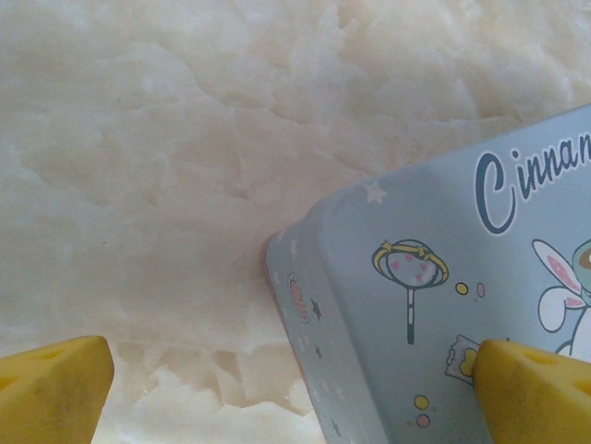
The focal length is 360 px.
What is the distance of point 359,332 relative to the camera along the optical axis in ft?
0.283

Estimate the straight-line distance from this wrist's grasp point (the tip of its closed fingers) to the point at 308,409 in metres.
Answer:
0.074

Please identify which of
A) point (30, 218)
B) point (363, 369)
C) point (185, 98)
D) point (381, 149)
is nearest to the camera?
point (363, 369)

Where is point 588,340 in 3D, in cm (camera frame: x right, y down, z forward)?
(8.9, 3.4, 10.7)

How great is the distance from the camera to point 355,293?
8.7 centimetres

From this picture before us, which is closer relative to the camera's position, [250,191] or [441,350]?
[441,350]

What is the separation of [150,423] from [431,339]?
109mm

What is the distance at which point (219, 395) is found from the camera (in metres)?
0.144

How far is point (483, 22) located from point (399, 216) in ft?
0.653

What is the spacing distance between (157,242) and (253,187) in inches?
1.85

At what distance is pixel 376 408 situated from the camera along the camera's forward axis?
0.085 m

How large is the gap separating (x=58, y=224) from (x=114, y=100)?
2.18 inches

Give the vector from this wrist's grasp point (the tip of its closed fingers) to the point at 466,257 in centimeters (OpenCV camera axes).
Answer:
(4.7, -2.5, 0.5)

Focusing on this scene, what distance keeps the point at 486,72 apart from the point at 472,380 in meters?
0.193

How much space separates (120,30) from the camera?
0.511ft

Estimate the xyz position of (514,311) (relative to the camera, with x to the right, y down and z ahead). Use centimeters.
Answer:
(6.3, 2.4, 10.1)

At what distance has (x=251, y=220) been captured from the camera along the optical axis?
0.159 meters

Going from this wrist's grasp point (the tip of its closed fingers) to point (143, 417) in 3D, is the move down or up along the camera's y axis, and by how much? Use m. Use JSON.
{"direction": "down", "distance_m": 0.038}

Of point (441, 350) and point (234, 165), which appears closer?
point (441, 350)

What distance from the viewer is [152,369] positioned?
139 mm

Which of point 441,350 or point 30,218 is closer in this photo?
point 441,350

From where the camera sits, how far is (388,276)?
0.297 ft

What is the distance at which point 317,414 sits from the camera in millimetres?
152

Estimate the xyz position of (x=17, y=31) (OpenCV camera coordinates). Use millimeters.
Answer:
(-109, -77, 144)

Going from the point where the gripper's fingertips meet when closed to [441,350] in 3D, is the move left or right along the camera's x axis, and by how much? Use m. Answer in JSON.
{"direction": "right", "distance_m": 0.038}

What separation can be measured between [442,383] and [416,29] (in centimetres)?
19.2

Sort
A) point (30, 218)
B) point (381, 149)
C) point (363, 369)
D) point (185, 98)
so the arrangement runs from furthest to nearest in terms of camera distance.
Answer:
point (381, 149) → point (185, 98) → point (30, 218) → point (363, 369)
